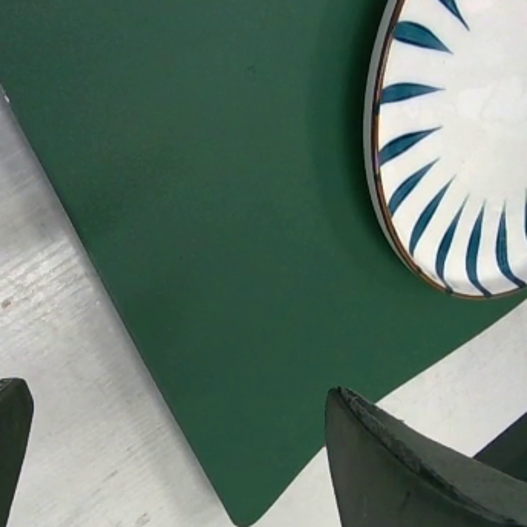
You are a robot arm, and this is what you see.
I need the distance between the fingertips and the plate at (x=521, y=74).
(1) 128 mm
(2) 247 mm
=> 2
